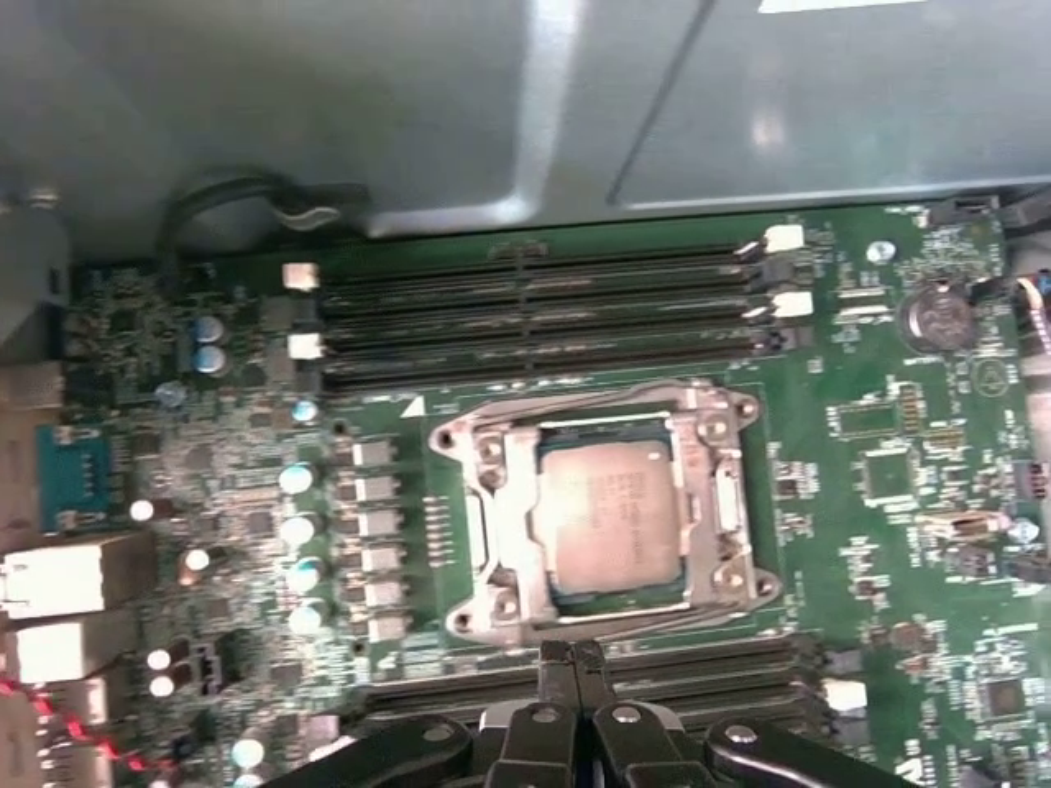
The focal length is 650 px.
the chip at 608,508_width: 43 millimeters.
